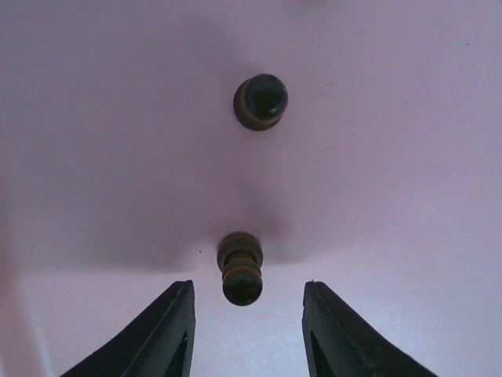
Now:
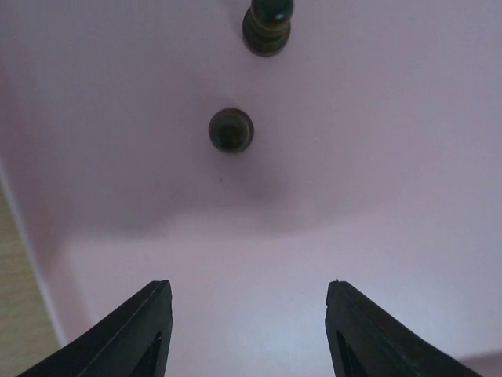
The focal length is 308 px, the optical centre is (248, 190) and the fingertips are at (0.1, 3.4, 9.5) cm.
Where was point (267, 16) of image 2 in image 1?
[258, 110]
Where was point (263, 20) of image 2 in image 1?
[254, 112]
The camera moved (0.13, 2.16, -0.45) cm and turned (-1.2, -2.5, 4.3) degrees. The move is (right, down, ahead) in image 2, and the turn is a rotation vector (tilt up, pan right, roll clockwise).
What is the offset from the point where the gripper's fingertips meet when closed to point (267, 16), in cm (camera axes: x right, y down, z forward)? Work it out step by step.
Match in image 1: (258, 110)
Lens distortion: small
Without the rotation = (258, 110) rotated by (1.2, 2.5, -4.3) degrees = (265, 102)
Shift in y = 102 - 16 = 86 px
Pixels from centre = 102 - 190 = -88 px
Depth = (focal length * move down - pixels from centre * move ahead) / shift = (308 * 2.16 - (-88) * (-0.45)) / 86 = (665.28 - 39.6) / 86 = 625.68 / 86 = 7.3 cm
Right of the camera = (x - centre x) * depth / focal length = (267 - 248) * 7.3 / 308 = 0.5 cm
Down from the camera = (y - centre y) * depth / focal length = (16 - 190) * 7.3 / 308 = -4.1 cm
Offset = (right, down, depth) - fingertips = (0.5, -4.1, 7.3) - (0.1, 3.4, 9.5) = (0.4, -7.5, -2.2) cm
Between the fingers? no
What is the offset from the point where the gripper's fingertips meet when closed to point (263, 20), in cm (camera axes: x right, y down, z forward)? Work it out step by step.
Match in image 1: (254, 112)
Lens distortion: small
Without the rotation = (254, 112) rotated by (1.2, 2.5, -4.3) degrees = (261, 104)
Shift in y = 104 - 20 = 84 px
Pixels from centre = 104 - 190 = -86 px
Depth = (focal length * move down - pixels from centre * move ahead) / shift = (308 * 2.16 - (-86) * (-0.45)) / 84 = (665.28 - 38.7) / 84 = 626.58 / 84 = 7.5 cm
Right of the camera = (x - centre x) * depth / focal length = (263 - 248) * 7.5 / 308 = 0.4 cm
Down from the camera = (y - centre y) * depth / focal length = (20 - 190) * 7.5 / 308 = -4.1 cm
Offset = (right, down, depth) - fingertips = (0.4, -4.1, 7.5) - (0.1, 3.4, 9.5) = (0.3, -7.5, -2.0) cm
Between the fingers? no
